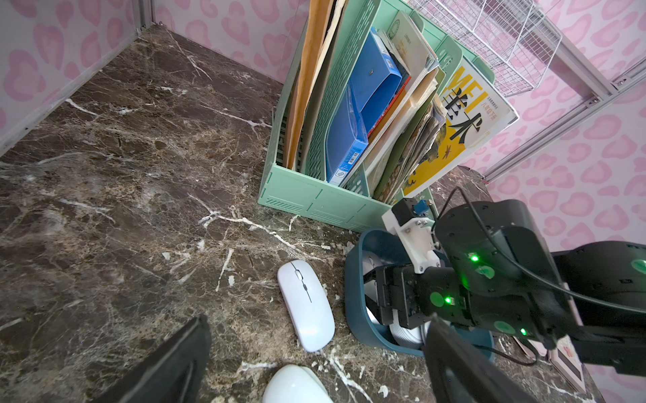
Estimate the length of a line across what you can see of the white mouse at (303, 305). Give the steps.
Actual size ≈ 5.4 cm
Opposite edges: (289, 311), (326, 297)
Size in the image = √((326 − 289)² + (311 − 297)²) = 40 px
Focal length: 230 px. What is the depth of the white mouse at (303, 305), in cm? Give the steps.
Distance from the camera = focal length × actual size / size in the image = 230 × 5.4 / 40 = 31.1 cm
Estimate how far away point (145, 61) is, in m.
0.441
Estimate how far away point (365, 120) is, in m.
0.362
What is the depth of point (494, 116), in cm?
35.5
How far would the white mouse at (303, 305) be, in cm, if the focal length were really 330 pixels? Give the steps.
Distance from the camera = focal length × actual size / size in the image = 330 × 5.4 / 40 = 44.6 cm
